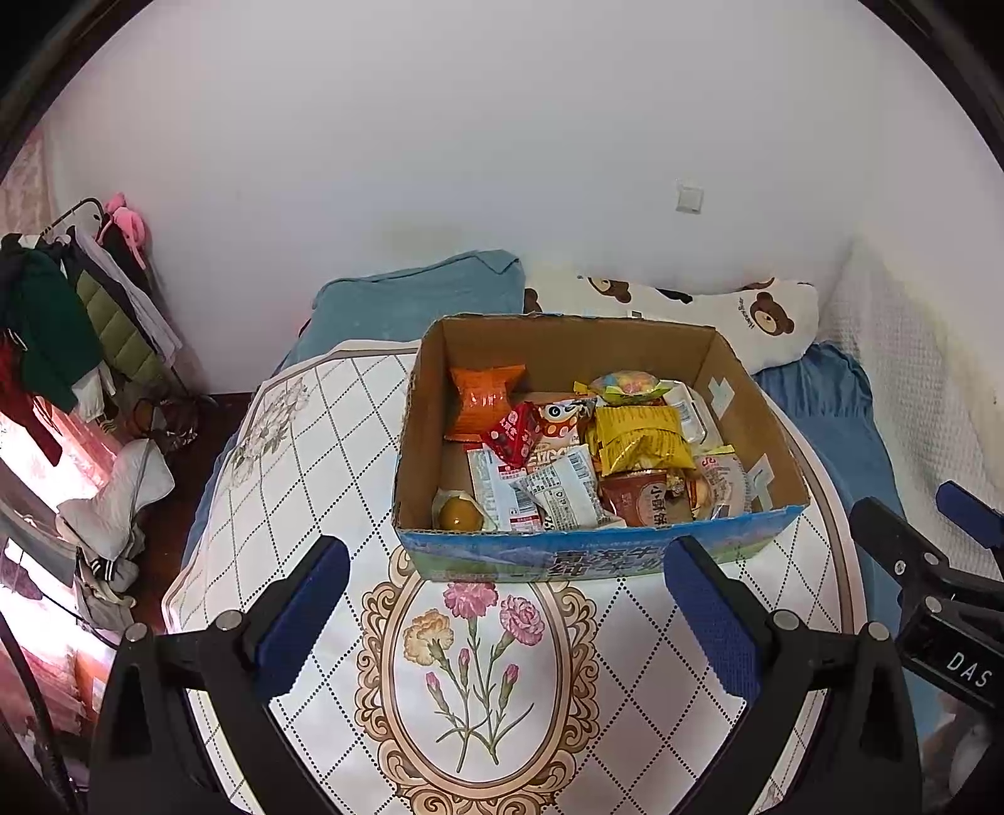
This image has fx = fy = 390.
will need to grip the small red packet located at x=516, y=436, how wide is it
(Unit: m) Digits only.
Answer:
0.056
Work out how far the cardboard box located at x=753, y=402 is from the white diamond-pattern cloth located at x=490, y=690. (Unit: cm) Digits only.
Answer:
34.4
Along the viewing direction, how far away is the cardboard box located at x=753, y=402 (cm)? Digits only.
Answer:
31.3
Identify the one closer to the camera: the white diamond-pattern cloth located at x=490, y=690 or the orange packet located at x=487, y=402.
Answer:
white diamond-pattern cloth
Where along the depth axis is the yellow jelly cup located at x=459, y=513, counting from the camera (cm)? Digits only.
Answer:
30.3
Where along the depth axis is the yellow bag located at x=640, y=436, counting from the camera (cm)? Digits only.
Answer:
30.5
